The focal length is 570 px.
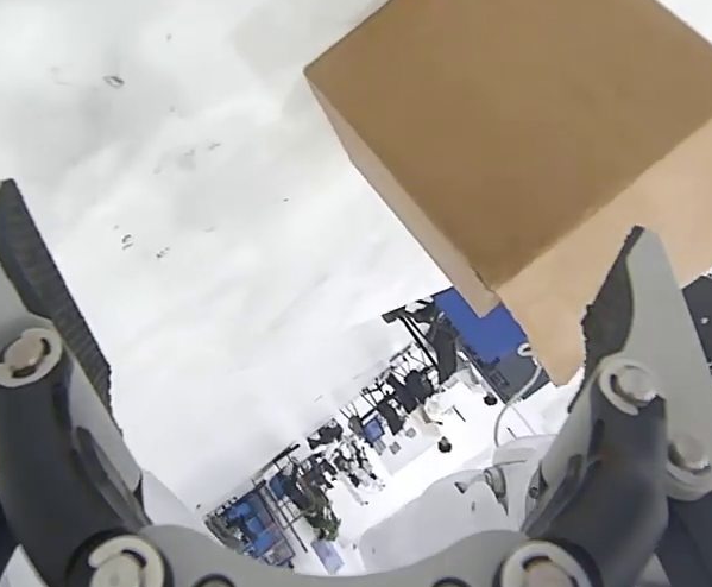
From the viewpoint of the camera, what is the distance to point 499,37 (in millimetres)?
142

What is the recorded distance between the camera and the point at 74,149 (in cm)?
12.2

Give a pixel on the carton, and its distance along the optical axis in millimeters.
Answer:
[527, 141], 137 millimeters

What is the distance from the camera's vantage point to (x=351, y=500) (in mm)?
5803

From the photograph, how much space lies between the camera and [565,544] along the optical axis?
69mm

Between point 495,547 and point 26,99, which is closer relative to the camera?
point 495,547

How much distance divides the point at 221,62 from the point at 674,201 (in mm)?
119

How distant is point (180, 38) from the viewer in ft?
0.374

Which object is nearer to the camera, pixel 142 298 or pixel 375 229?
pixel 142 298

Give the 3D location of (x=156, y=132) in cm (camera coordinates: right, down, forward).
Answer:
(-5.0, -4.0, 13.5)

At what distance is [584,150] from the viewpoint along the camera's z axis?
0.436 feet

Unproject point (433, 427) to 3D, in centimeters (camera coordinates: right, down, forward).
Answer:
(72.2, 124.2, 560.8)

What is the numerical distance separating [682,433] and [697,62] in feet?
0.301

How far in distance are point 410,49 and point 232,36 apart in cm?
5.0

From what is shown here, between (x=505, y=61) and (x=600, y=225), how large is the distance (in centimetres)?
4.7

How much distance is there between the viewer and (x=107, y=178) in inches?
5.43

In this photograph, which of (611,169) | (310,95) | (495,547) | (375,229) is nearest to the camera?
(495,547)

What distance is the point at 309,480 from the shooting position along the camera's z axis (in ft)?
19.125
